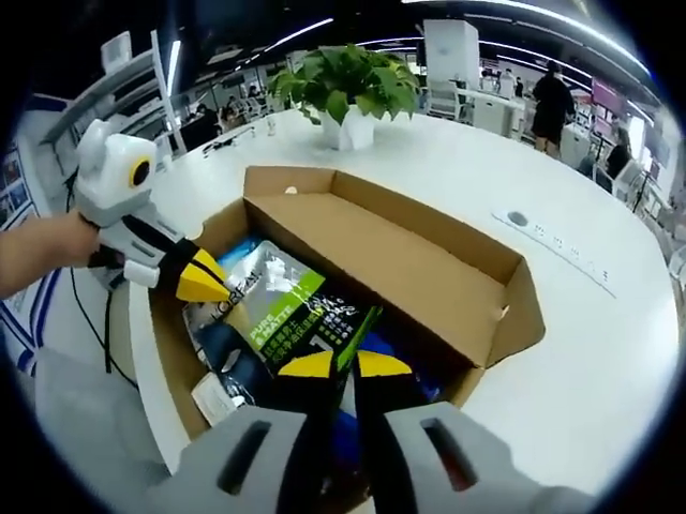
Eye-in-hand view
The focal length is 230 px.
> I'd like the distance from the camera to the potted plant located at <343, 81>.
~15.6 inches.
> Need depth of the open cardboard shoe box located at <398, 258> from the camera.
~7.7 inches.
> Say the depth of the dark pack located at <230, 347>.
~5.8 inches.
> Compare the depth of pixel <353, 146> and pixel <400, 203>. Which is farther?
Pixel <353, 146>.
> Is pixel <280, 212> in excess of 6 inches from the lens? Reply YES or NO.
YES.
> depth from camera for pixel <267, 224>
~9.0 inches.
> How far is pixel <361, 361> from where the picture was taken?
~3.7 inches.
